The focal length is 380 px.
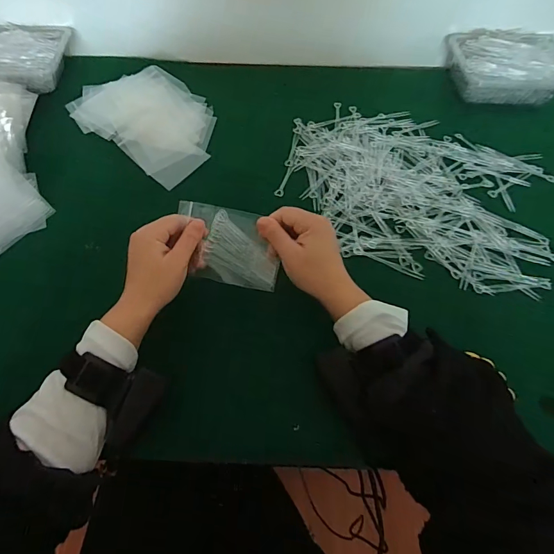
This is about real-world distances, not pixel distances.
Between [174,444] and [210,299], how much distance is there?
0.189 m

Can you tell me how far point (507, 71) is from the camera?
1.915 ft

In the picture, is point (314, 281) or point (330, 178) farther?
point (330, 178)

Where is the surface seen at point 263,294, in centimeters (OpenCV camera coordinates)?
(-2.1, 2.3, 52.4)

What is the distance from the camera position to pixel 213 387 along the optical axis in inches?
20.57

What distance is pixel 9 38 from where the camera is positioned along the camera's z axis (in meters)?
0.524

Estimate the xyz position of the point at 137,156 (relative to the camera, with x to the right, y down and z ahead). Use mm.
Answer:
(-200, -172, 515)

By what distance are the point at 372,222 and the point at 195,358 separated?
0.297 metres

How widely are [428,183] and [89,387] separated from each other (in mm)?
485

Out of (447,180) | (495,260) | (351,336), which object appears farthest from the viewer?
(447,180)

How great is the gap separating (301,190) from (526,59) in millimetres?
399

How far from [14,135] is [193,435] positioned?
18.03 inches

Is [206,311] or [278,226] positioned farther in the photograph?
[206,311]

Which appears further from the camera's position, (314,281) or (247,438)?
(247,438)

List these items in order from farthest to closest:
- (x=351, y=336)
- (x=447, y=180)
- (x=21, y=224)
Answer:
(x=447, y=180), (x=21, y=224), (x=351, y=336)

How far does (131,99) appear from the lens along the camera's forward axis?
0.543 meters

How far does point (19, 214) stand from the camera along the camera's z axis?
1.448ft

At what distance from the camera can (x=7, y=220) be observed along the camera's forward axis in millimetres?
434

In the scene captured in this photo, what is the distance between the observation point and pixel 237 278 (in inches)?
16.56

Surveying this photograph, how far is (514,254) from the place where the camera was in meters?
0.508

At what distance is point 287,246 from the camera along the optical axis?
0.392 m

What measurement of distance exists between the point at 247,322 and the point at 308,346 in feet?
0.283

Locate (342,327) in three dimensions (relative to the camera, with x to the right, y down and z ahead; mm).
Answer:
(60, 48, 387)
